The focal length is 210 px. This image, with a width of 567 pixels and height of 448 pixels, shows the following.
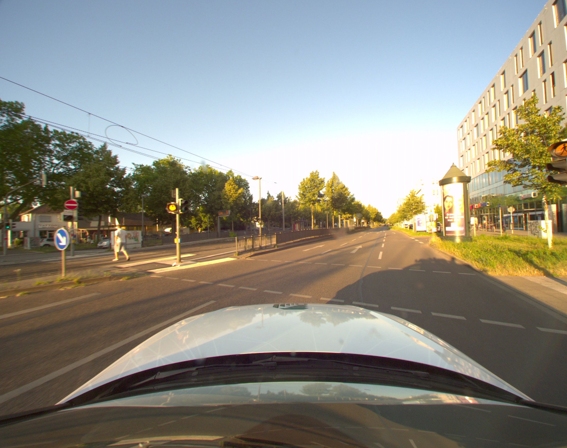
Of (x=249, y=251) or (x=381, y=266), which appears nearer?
(x=381, y=266)

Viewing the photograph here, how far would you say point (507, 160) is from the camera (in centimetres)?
1086

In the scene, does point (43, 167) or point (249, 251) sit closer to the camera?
point (249, 251)

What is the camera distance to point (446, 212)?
1420 cm

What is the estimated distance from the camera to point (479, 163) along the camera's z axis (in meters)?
43.1

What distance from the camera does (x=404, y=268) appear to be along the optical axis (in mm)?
7743

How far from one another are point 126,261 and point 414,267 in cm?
1243

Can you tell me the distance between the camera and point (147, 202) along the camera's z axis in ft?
102

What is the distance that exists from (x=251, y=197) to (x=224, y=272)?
45396mm

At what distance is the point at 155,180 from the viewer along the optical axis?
112 ft

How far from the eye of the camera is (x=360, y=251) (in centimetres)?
1268

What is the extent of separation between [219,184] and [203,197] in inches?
255

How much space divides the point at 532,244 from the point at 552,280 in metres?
9.03

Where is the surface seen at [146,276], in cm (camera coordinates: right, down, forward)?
(-460, 175, 693)

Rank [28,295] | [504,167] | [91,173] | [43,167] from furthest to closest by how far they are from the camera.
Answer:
[43,167] → [91,173] → [504,167] → [28,295]

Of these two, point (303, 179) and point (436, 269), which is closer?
point (436, 269)

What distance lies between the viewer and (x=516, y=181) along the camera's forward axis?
34.1 ft

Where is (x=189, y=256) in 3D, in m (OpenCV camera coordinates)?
(-5.11, 1.75, 11.13)

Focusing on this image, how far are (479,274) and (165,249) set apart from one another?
18620 millimetres

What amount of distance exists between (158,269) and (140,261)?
2.64 m

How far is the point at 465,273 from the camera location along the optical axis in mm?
6820

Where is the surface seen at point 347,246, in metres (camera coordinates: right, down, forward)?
(4.49, 1.76, 15.91)

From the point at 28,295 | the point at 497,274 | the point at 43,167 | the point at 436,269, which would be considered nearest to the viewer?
the point at 28,295
